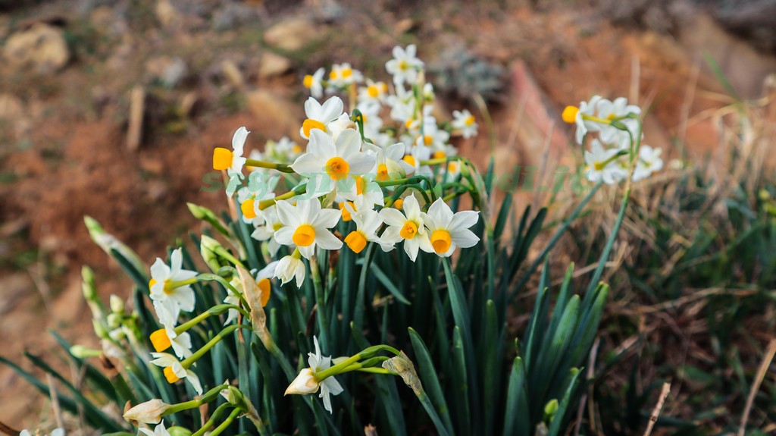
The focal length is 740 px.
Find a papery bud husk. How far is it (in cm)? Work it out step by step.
Position in the image: (148, 411)
Edges: (124, 417), (169, 406)
Size in pixels = sqrt((169 - 124)^2 + (417 - 406)^2) = 46 px
Actual size: about 1.9 cm
Depth = focal length * actual size / size in pixels = 740 * 1.9 / 46 = 30.6 cm
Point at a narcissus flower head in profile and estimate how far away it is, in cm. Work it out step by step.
Position in the image: (312, 381)
Edges: (313, 337), (330, 412)
Size in pixels = sqrt((330 - 313)^2 + (412 - 337)^2) = 77 px
Actual size: about 3.2 cm
Depth = focal length * actual size / size in pixels = 740 * 3.2 / 77 = 30.8 cm
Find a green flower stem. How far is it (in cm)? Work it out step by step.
Position in the image: (620, 213)
Edges: (590, 293), (640, 119)
Size in pixels = sqrt((640 - 590)^2 + (293 - 119)^2) = 181 px
Actual size: about 10.1 cm
Depth = focal length * actual size / size in pixels = 740 * 10.1 / 181 = 41.3 cm
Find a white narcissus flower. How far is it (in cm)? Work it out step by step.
Position in the image: (333, 160)
Edges: (293, 170), (373, 155)
Size in pixels = sqrt((373 - 293)^2 + (170 - 155)^2) = 81 px
Actual size: about 3.2 cm
Depth = focal length * actual size / size in pixels = 740 * 3.2 / 81 = 29.2 cm
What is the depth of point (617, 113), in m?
0.411
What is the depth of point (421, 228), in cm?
30.4
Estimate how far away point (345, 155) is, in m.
0.290
